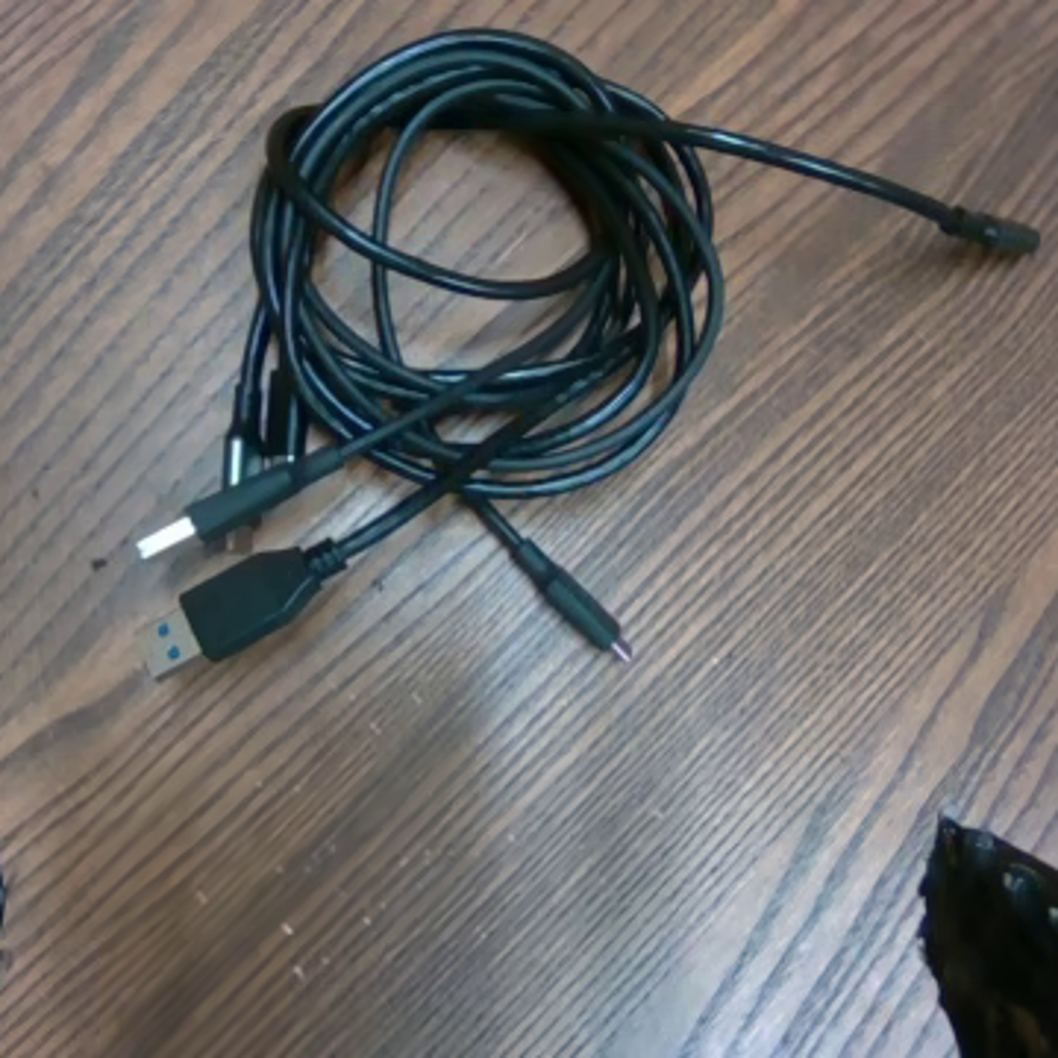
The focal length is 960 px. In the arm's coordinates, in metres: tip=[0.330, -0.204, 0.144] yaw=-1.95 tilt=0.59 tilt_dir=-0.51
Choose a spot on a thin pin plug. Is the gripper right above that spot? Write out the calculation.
Thin pin plug: at (583, 618)
Going straight down, the gripper lands at: (422, 739)
Gap right in the image ≈ 0.040 m
Gap up in the image ≈ 0.031 m
Image right, in the arm's axes = (cos(yaw), sin(yaw)) = (cos(-1.95), sin(-1.95)) = (-0.370, -0.929)
Image up, in the arm's axes = (-sin(yaw), cos(yaw)) = (0.929, -0.370)
Move = gap right × image right + gap up × image up = 0.040 × (-0.370, -0.929) + 0.031 × (0.929, -0.370) = (0.014, -0.049) m
New position = tip + move = (0.330, -0.204) + (0.014, -0.049) = (0.344, -0.253) m
Distance to move = √(0.014² + (-0.049)²) = 0.051 m
Lined up (within 0.02 m)? 0.051 ≥ 0.02, so no
